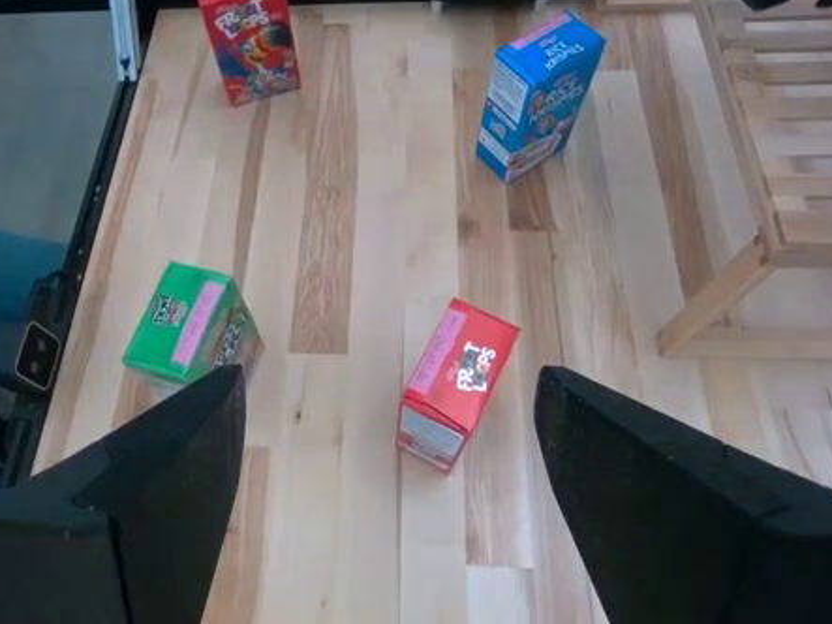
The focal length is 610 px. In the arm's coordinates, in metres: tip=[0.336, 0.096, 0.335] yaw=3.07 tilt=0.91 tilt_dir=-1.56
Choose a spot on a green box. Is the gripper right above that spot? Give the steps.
Green box: pixel (194, 333)
Where the gripper would land: (404, 582)
Gap right in the image ≈ -0.119 m
Gap up in the image ≈ 0.126 m
Image right, in the arm's axes = (cos(yaw), sin(yaw)) = (cos(3.07), sin(3.07)) = (-0.997, 0.072)
Image up, in the arm's axes = (-sin(yaw), cos(yaw)) = (-0.072, -0.997)
Move = gap right × image right + gap up × image up = -0.119 × (-0.997, 0.072) + 0.126 × (-0.072, -0.997) = (0.110, -0.134) m
Goal = tip + move = (0.336, 0.096) + (0.110, -0.134) = (0.446, -0.038) m
Distance to move = √(0.110² + (-0.134)²) = 0.173 m
Lined up (within 0.02 m)? 0.173 ≥ 0.02, so no
